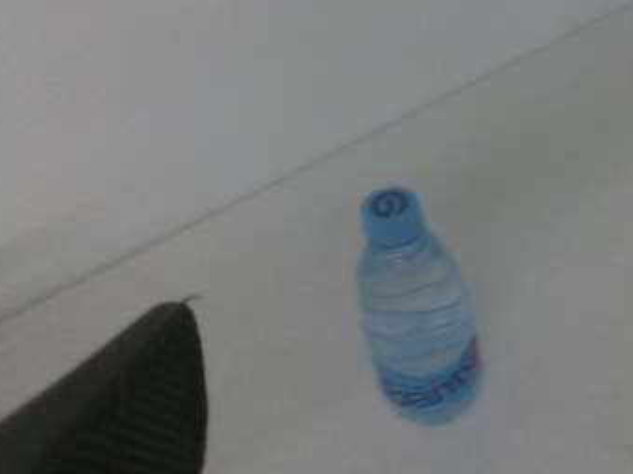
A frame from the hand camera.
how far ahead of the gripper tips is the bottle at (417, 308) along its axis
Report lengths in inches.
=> 10.6 inches
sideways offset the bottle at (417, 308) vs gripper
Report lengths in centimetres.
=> 1.1 centimetres to the left
